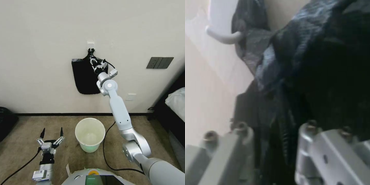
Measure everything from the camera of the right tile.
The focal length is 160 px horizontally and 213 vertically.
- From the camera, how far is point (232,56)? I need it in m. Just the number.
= 0.183
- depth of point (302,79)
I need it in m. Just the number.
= 0.108
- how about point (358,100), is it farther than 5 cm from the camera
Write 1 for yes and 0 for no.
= 1
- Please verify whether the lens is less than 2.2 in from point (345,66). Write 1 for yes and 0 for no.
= 0
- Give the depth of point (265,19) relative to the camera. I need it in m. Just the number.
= 0.120
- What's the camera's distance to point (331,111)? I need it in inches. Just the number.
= 4.7
